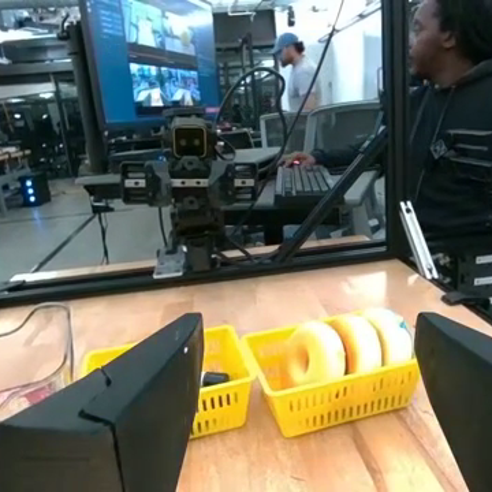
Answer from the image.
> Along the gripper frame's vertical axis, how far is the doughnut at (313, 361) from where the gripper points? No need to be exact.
It's 0.19 meters down.
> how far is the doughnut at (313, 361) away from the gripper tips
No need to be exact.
Distance is 0.33 meters.
